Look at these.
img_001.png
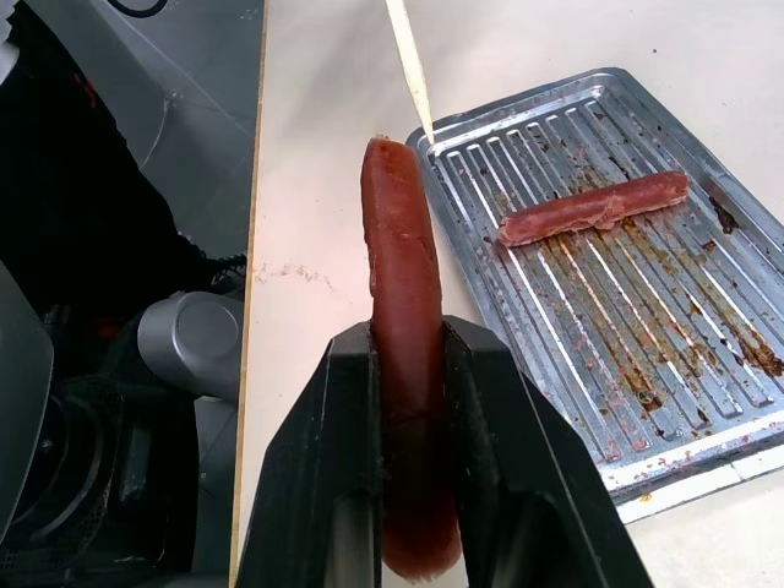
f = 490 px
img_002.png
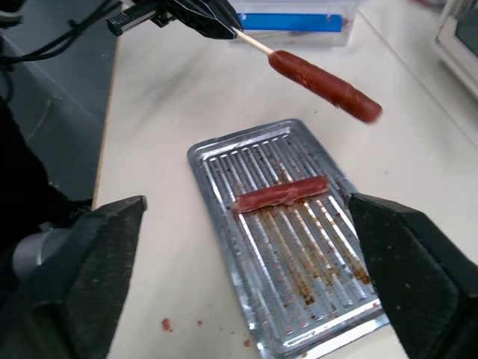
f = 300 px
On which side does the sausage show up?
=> Right.
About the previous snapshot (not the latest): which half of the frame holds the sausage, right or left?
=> Right.
